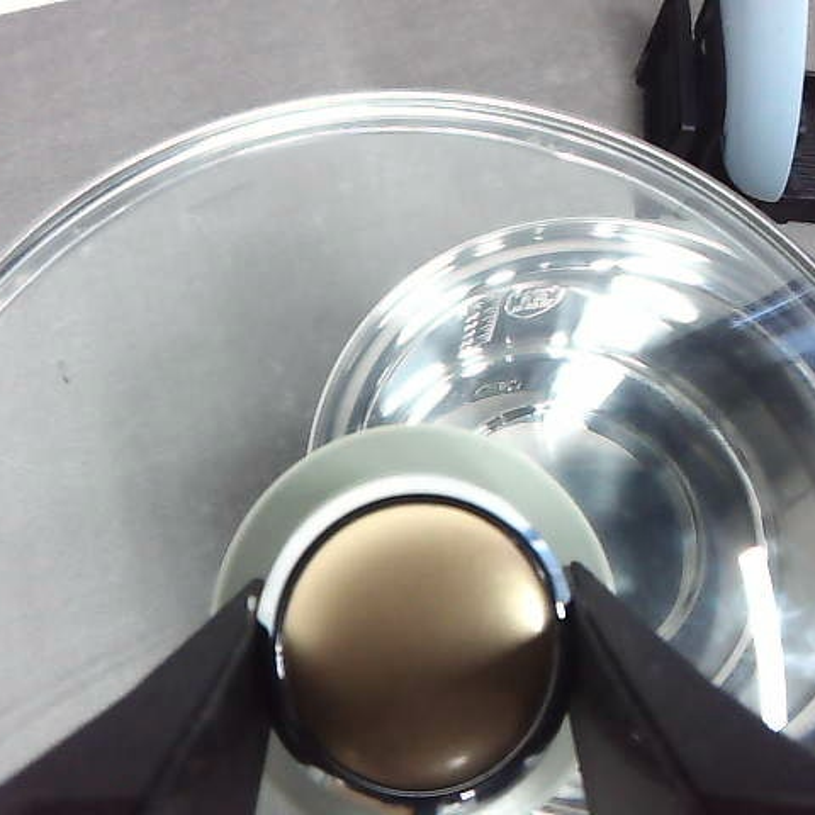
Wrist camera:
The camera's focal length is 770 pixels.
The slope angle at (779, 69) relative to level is 86°.
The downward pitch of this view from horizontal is 68°.
